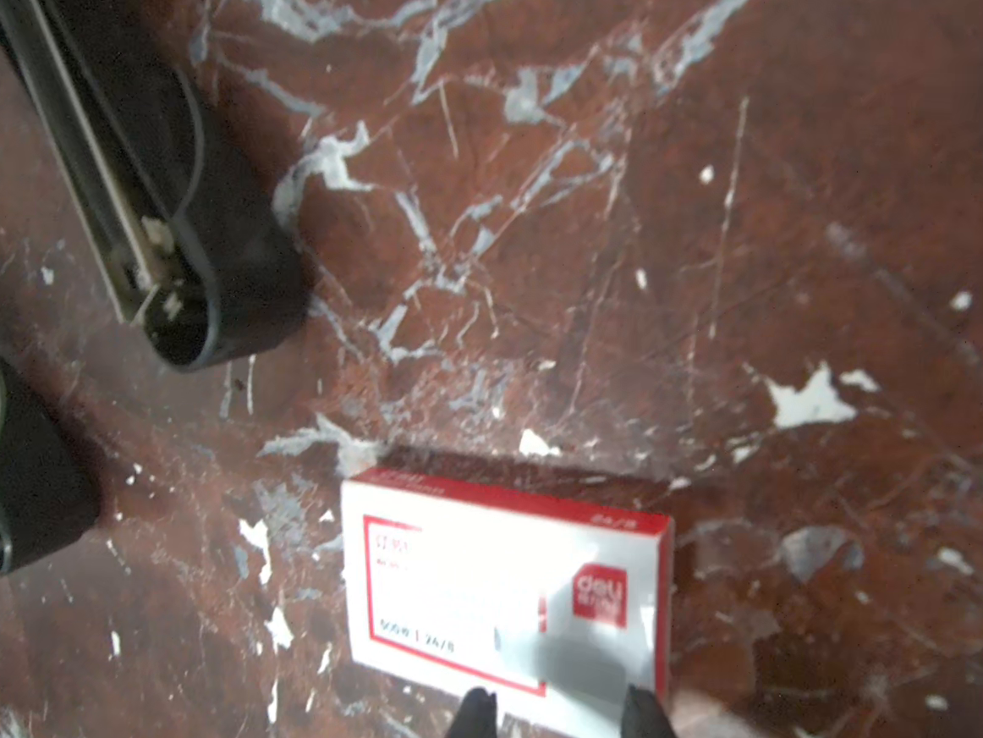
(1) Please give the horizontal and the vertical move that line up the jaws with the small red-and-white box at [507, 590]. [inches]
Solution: left: 0.3 inches, up: 0.3 inches
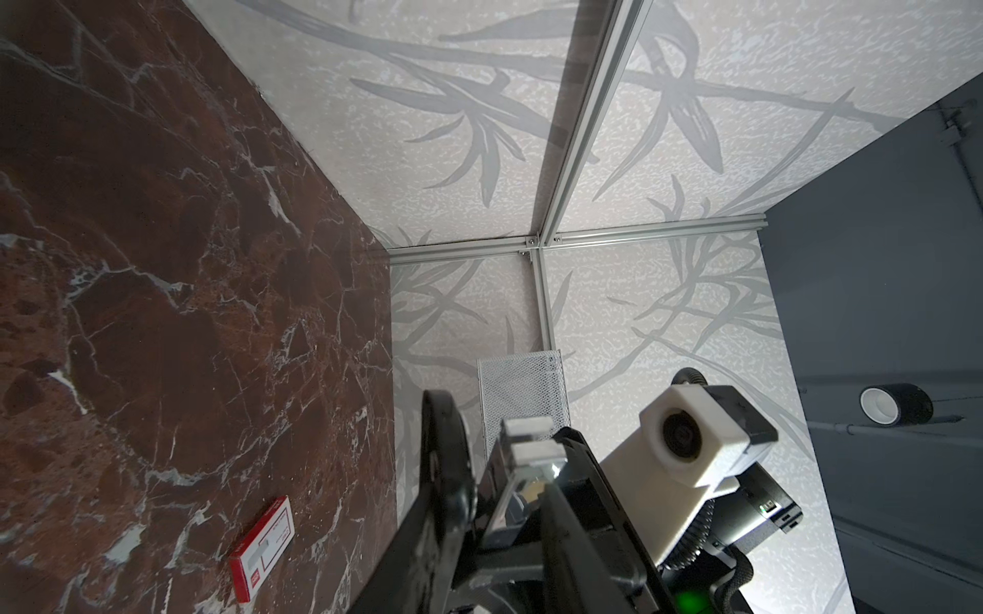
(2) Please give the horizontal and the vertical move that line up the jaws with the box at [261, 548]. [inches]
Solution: left: 7.7 inches, down: 8.7 inches
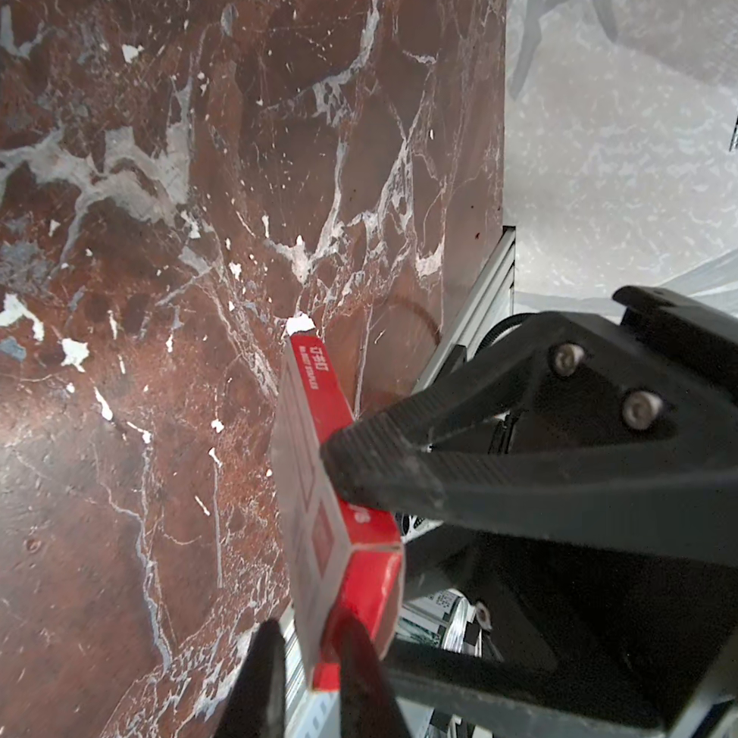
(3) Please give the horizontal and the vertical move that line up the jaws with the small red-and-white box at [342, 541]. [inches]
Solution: right: 0.2 inches, up: 0.9 inches
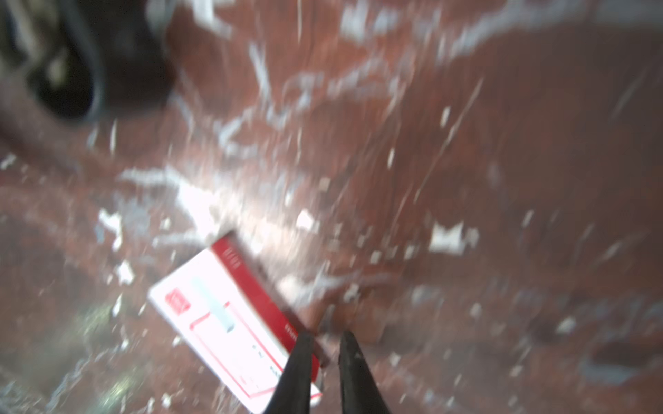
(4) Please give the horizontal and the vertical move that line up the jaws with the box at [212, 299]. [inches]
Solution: left: 1.7 inches, up: 0.6 inches
